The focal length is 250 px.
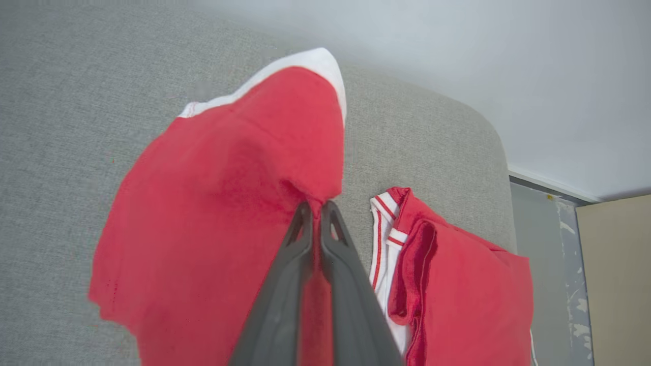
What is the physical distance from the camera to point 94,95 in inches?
7.90

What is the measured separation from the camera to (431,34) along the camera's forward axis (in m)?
0.382

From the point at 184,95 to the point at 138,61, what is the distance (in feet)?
0.175

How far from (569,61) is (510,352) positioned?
45.7 cm

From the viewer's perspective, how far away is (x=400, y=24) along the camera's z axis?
1.239 feet

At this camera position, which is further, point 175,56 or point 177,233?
point 175,56

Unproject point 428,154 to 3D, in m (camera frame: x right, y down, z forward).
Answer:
(0.124, -0.057, 0.298)

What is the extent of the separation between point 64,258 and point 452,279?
12.02 inches

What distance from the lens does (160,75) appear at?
8.80 inches

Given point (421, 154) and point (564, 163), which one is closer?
point (421, 154)

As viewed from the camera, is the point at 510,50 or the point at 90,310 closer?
the point at 90,310

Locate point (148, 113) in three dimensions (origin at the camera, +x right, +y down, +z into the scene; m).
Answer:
(-0.152, -0.075, 0.209)

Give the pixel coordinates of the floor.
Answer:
(544, 254)

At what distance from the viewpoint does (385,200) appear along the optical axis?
0.795ft

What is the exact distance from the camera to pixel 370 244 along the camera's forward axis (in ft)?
0.786

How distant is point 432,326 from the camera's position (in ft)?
0.673

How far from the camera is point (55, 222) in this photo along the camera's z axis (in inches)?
6.71

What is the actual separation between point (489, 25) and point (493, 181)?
0.768ft
